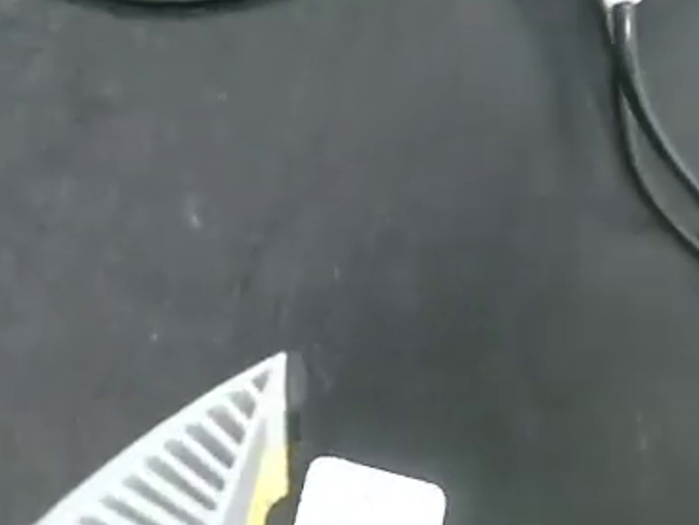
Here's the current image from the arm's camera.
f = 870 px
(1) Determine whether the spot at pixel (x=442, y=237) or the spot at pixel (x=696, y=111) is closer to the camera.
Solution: the spot at pixel (x=442, y=237)
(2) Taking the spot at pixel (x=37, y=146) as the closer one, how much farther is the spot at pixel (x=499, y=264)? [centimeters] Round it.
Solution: around 5 centimeters
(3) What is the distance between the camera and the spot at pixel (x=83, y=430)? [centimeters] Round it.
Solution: around 19 centimeters
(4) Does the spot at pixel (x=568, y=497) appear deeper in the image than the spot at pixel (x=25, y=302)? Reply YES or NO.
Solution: YES
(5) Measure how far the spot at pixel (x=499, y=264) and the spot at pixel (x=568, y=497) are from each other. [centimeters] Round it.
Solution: around 7 centimeters
